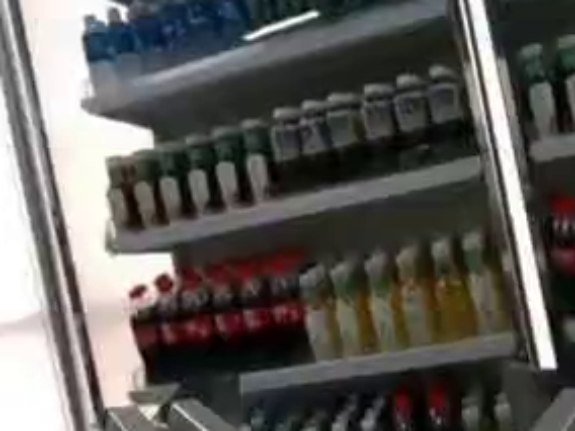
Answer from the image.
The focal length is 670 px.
**How far away does the spot at (19, 260) sit from the point where this was shot?
(1) 27.2 ft (2) 15.1 ft (3) 8.3 ft**
(3)

**Estimate the camera's range to the spot at (416, 37).
(1) 9.9 ft (2) 4.9 ft (3) 41.5 ft (4) 20.3 ft**
(2)

**What is the range offset of the spot at (373, 239) behind the spot at (509, 310)?
(1) 0.9 ft (2) 1.4 ft**
(2)

**What's the camera's distance to the spot at (470, 211)?
(1) 3.6 ft (2) 8.2 ft (3) 2.4 ft (4) 5.4 ft**
(4)

